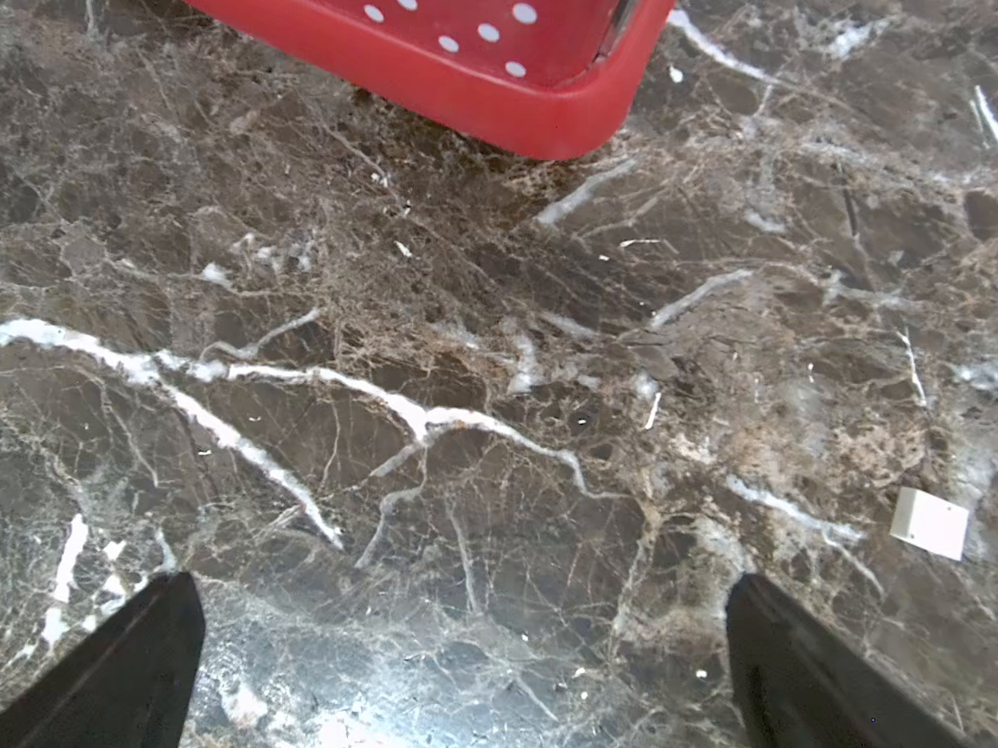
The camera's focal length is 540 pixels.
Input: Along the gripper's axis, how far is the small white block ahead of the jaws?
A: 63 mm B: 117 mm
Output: A
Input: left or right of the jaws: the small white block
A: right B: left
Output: A
